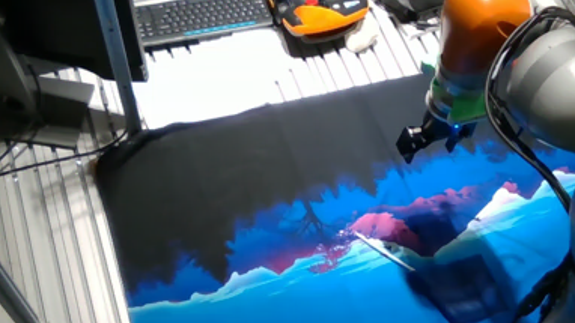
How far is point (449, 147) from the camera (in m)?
1.35
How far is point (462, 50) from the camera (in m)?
1.01
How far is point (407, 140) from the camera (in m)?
1.25
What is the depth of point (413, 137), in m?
1.24
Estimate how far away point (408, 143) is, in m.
1.25
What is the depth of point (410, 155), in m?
1.31
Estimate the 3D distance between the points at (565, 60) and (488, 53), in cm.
17.1
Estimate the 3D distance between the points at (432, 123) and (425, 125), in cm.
2.4
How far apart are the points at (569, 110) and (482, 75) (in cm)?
24.7
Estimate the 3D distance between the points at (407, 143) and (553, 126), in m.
0.42
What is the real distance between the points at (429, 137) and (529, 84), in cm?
39.7
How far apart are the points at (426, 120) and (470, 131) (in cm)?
11.4
